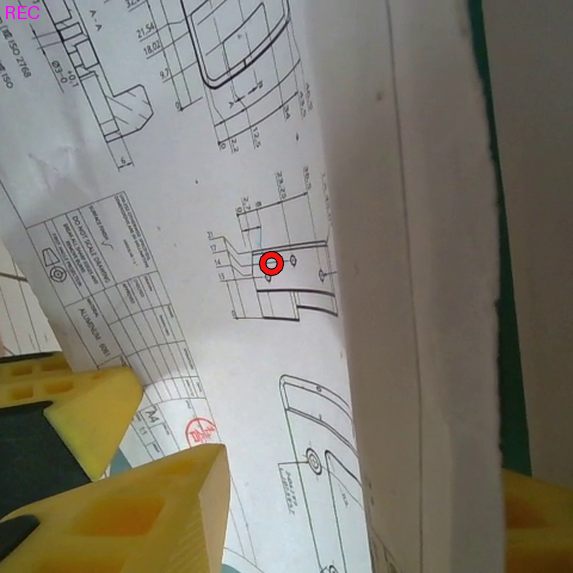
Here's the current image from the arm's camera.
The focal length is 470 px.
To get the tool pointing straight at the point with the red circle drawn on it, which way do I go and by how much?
Left: 9mm; up: 19mm
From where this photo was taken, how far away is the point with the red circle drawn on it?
Approximately 137mm
